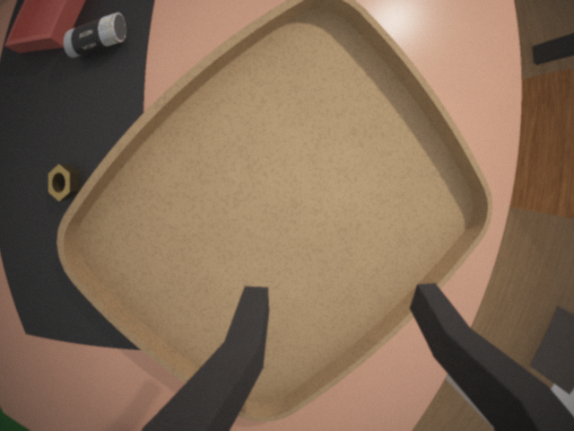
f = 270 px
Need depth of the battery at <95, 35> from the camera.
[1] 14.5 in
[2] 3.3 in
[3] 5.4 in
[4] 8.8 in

3

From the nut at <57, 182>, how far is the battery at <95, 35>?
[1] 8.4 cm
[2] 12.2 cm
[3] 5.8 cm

2

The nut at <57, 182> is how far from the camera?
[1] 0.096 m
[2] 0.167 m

2

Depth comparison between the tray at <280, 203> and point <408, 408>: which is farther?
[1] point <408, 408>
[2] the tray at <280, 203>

1

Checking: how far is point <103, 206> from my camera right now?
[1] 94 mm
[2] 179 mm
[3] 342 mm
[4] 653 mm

2

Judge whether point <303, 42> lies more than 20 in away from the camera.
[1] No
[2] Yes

1

